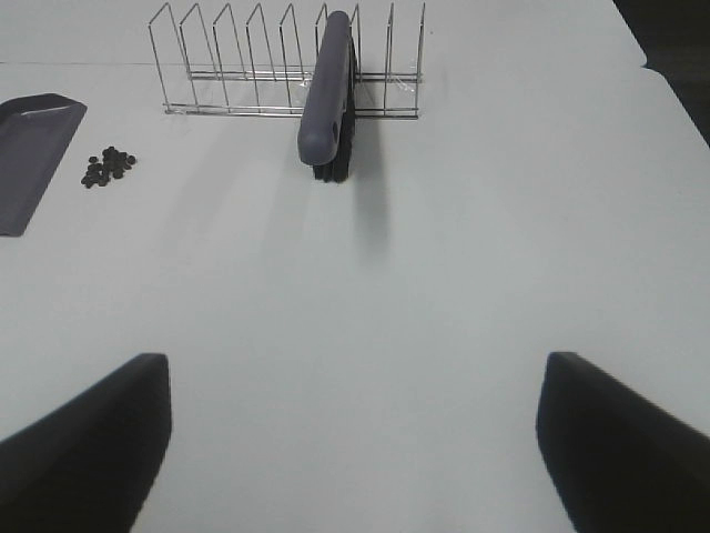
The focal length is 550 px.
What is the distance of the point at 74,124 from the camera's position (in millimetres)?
643

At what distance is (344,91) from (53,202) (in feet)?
1.015

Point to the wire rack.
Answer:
[277,61]

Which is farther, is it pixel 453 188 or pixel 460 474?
pixel 453 188

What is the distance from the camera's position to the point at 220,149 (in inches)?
23.94

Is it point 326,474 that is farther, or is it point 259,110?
point 259,110

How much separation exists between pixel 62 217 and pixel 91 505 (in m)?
0.518

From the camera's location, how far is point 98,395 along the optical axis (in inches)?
3.77

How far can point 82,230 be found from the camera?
52.7 cm

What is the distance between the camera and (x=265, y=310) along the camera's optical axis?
1.489ft

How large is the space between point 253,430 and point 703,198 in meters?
0.457

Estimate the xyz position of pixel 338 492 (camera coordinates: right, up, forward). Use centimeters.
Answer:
(-1.0, -15.5, 35.4)

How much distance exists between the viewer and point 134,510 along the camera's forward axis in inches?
4.01

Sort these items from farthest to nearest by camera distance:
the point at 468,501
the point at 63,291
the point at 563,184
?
the point at 563,184 > the point at 63,291 > the point at 468,501

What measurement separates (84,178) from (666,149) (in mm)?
602

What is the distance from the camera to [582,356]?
1.364 ft

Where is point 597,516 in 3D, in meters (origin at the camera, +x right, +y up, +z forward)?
(0.042, -0.047, 0.097)

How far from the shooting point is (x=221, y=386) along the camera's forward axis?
16.03 inches
